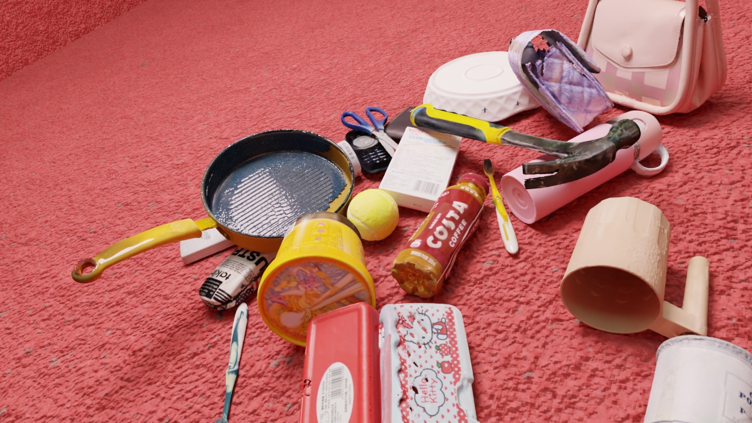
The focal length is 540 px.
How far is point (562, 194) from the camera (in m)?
0.611
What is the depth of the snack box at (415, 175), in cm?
74.9
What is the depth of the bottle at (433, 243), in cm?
62.4
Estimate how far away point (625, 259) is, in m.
0.455
